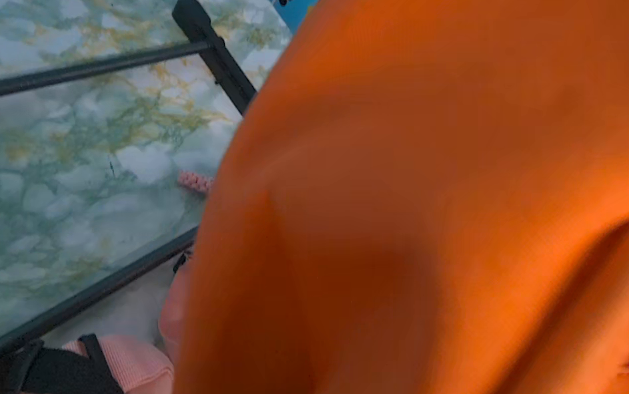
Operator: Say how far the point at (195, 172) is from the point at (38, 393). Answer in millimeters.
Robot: ~250 millimeters
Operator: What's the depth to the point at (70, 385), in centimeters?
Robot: ~25.6 centimeters
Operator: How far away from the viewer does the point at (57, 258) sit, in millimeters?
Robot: ~362 millimeters
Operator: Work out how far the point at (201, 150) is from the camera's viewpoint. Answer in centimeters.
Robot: ~49.2 centimeters
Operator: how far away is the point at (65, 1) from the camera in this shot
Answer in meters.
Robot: ~0.491 meters
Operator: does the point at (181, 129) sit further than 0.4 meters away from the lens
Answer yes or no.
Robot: yes
